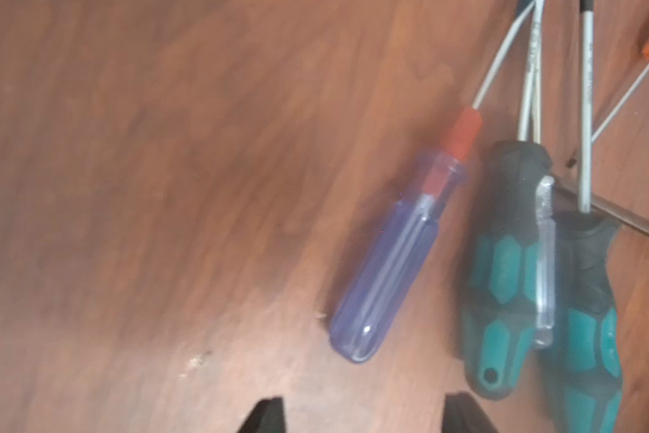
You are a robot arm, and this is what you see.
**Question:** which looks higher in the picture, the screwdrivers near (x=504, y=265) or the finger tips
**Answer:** The screwdrivers near (x=504, y=265) is higher in the picture.

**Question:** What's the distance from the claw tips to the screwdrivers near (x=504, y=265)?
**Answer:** The distance from the fingertips to the screwdrivers near (x=504, y=265) is 9 cm.

